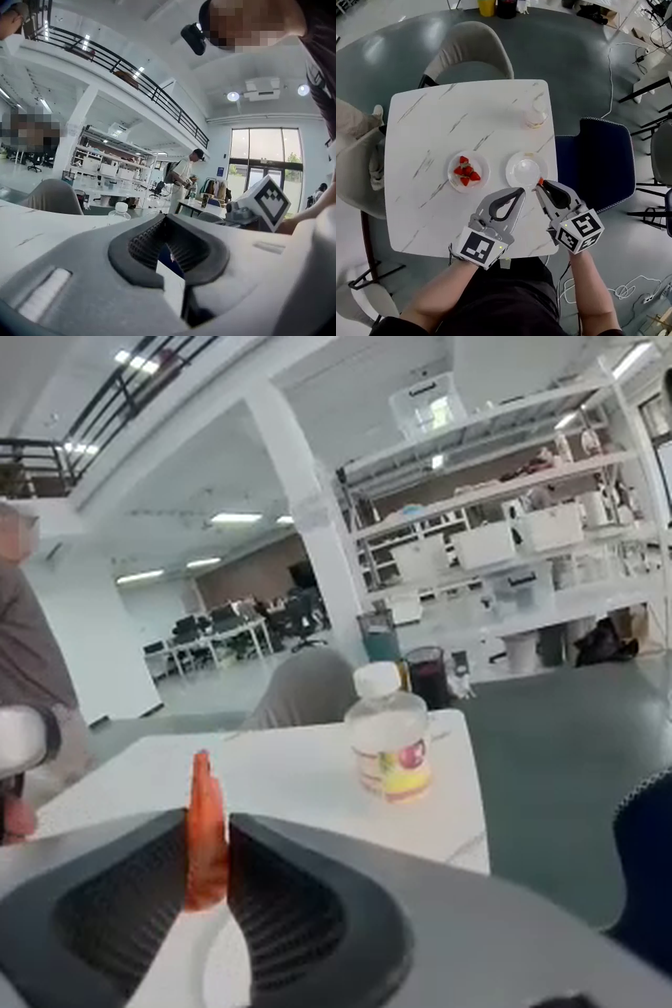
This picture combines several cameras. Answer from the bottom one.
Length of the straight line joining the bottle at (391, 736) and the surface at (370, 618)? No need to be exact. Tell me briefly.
About 1.8m, straight-line.

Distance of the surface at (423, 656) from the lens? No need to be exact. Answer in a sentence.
It's roughly 2.0m from the lens.

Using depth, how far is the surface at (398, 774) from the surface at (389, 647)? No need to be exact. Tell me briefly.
Best guess: 1.7m.

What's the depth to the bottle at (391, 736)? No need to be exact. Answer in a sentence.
The depth is 0.3m.

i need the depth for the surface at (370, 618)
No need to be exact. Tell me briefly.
About 2.1m from the camera.

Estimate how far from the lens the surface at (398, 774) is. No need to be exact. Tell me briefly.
0.3m from the camera.

